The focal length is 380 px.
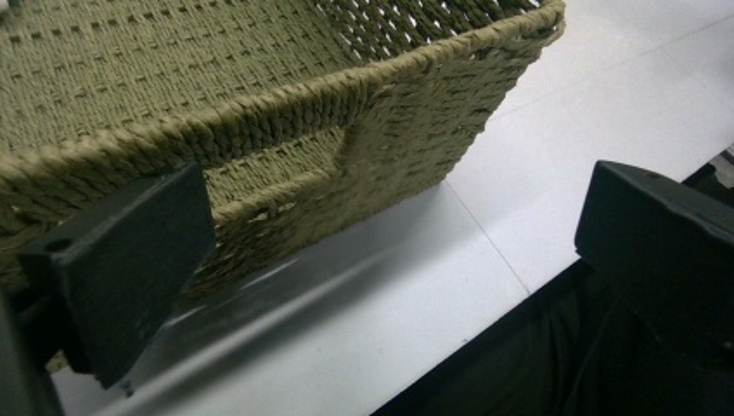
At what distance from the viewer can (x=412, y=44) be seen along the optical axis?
20.5cm

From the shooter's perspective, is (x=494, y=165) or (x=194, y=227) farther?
(x=494, y=165)

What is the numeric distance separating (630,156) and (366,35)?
8.48 inches

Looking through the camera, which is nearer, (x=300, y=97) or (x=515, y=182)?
(x=300, y=97)

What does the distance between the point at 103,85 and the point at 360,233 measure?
0.17 metres

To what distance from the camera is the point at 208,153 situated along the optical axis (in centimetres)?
7.7

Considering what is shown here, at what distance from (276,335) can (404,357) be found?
60mm

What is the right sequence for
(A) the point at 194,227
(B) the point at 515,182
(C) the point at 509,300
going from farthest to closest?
(B) the point at 515,182, (C) the point at 509,300, (A) the point at 194,227

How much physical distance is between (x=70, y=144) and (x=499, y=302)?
7.55 inches

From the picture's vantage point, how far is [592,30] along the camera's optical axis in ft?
1.16

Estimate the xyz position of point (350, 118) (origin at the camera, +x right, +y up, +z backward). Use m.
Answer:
(-0.005, 0.025, -0.105)

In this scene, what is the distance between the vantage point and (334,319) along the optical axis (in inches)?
6.97

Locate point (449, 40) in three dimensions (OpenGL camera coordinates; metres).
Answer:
(0.023, 0.048, -0.107)

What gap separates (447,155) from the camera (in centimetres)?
19.0

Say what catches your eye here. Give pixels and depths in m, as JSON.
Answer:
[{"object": "basket", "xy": [286, 130], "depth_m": 0.094}]

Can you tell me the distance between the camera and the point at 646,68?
13.50 inches

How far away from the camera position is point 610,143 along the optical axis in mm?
282

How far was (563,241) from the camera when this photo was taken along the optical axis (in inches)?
9.00
